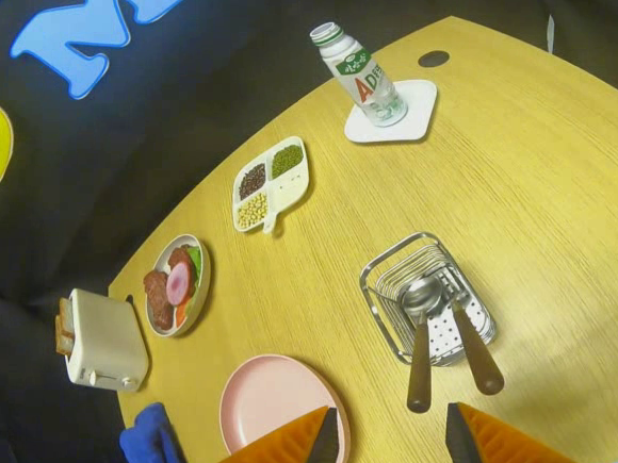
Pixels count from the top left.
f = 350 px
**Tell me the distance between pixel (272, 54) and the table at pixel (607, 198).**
approx 63.4 centimetres

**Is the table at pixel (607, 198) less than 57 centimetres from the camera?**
yes

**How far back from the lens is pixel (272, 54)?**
The camera is 61.4 centimetres from pixel (272, 54).

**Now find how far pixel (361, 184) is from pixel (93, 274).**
Roughly 90.4 centimetres in a straight line.

